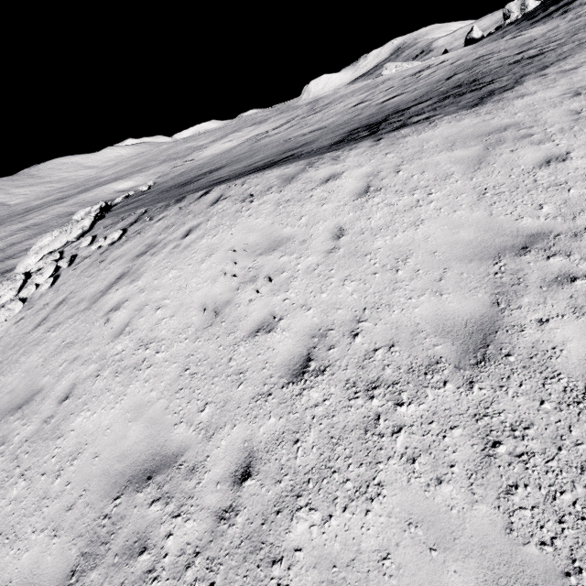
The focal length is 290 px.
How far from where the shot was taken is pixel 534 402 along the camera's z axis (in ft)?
9.34

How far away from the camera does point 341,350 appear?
398 cm

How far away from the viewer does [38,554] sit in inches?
142

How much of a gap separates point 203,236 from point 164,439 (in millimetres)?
4668

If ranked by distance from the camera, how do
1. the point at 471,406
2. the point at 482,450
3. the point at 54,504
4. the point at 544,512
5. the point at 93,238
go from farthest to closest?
1. the point at 93,238
2. the point at 54,504
3. the point at 471,406
4. the point at 482,450
5. the point at 544,512

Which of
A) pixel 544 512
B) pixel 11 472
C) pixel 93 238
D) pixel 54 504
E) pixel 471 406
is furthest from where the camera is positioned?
pixel 93 238

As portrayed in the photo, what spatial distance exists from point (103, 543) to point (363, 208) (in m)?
6.43

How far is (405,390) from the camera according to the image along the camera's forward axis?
3332mm

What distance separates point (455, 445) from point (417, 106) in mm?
12511

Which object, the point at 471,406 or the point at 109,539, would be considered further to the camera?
the point at 109,539

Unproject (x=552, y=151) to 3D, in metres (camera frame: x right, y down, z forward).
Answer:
(4.74, -2.59, 5.36)

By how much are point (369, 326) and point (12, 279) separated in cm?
1515

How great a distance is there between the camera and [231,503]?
3.18 metres

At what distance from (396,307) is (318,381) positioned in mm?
1523

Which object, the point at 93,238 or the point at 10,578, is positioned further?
the point at 93,238

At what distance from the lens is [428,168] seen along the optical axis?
6133 mm

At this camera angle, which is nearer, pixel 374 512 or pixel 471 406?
pixel 374 512

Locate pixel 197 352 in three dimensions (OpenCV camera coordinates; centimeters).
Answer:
(-160, 100, 491)

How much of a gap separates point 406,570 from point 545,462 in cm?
150

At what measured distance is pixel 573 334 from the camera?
3158 millimetres

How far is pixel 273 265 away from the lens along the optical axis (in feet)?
18.9

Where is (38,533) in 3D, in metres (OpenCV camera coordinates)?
(-3.28, 3.11, 3.79)

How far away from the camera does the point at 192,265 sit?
258 inches
